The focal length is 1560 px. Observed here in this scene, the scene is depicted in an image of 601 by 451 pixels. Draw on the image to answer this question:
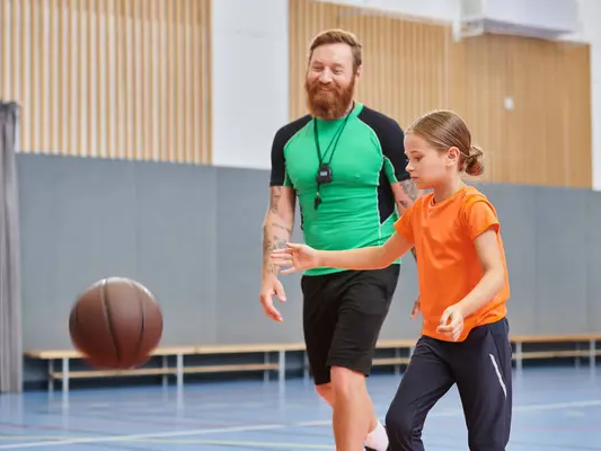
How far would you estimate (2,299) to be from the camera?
53.9ft

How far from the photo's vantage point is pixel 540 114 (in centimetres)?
2363

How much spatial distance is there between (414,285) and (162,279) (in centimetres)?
426

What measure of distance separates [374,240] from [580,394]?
965 centimetres

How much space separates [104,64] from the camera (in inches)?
712

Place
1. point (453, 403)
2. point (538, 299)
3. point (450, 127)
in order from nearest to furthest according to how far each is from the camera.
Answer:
point (450, 127) < point (453, 403) < point (538, 299)

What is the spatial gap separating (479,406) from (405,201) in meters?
1.62

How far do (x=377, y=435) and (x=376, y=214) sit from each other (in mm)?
971

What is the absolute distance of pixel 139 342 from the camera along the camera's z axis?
789 cm

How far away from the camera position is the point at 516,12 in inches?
877

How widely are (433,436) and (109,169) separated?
8.54 metres

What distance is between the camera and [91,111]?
1792 cm

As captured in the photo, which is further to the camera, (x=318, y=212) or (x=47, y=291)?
(x=47, y=291)

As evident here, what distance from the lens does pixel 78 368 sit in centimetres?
1765

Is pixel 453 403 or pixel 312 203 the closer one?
pixel 312 203

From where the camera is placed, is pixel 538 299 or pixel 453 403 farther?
pixel 538 299

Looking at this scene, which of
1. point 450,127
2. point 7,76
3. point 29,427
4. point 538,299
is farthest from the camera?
point 538,299

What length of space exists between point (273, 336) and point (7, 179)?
4.66 meters

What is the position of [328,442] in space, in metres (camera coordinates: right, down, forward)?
(0.18, 1.37, 9.85)

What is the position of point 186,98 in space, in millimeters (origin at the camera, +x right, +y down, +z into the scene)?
(-1382, -1539, 18908)

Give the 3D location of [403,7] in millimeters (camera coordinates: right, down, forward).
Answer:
(1404, -2985, 21318)

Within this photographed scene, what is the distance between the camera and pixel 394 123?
670 centimetres

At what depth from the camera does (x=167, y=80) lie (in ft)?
61.5
